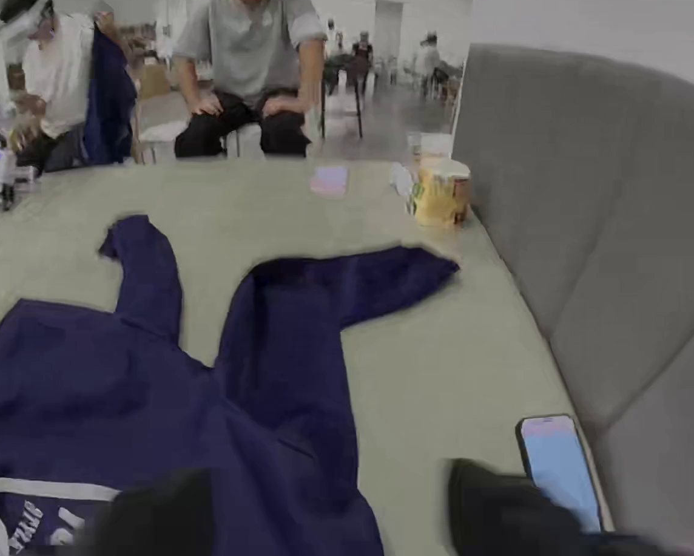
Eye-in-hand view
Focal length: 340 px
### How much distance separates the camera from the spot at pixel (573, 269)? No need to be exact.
roughly 37cm

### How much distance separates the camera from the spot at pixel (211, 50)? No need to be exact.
roughly 110cm

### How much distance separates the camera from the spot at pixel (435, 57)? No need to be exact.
roughly 551cm

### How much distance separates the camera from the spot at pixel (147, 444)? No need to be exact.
roughly 26cm

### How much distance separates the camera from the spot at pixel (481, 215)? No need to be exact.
roughly 69cm

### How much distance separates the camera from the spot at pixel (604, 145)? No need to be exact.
roughly 31cm

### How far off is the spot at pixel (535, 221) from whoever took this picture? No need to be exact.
roughly 47cm

